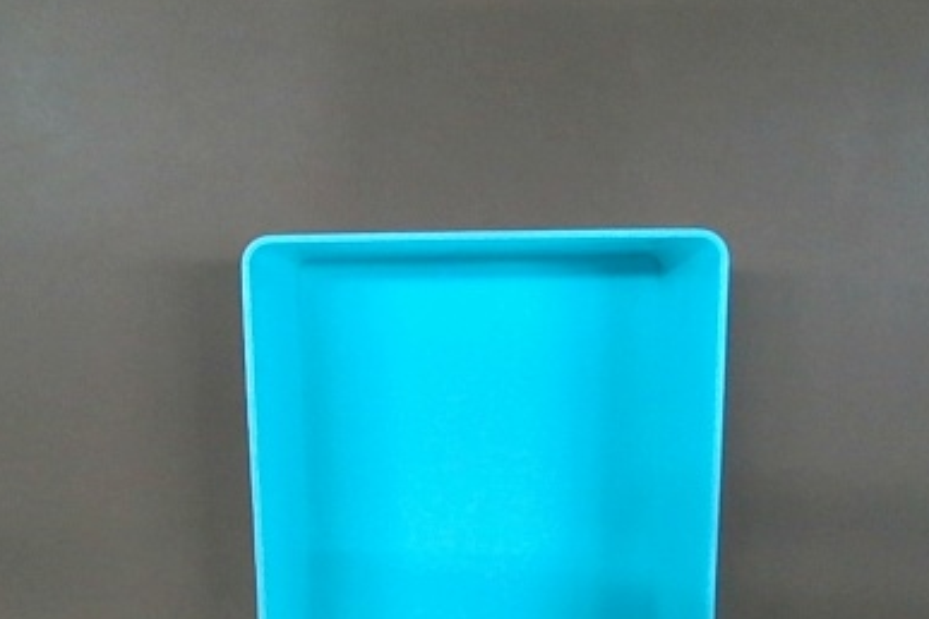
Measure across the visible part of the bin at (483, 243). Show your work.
Physical size ~ 24.2 cm
Edges: (256, 531), (719, 525)
Size in pixels = sqrt((719 - 256)**2 + (531 - 525)**2) = 463 px
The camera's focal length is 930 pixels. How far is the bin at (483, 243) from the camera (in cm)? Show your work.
Depth = focal length * physical size / size in pixels = 930 * 24.2 / 463 = 48.6 cm
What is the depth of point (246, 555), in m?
0.592
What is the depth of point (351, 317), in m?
0.563
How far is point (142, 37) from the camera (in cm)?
54.5
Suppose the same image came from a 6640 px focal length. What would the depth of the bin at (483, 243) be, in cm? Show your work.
Depth = focal length * physical size / size in pixels = 6640 * 24.2 / 463 = 347.1 cm
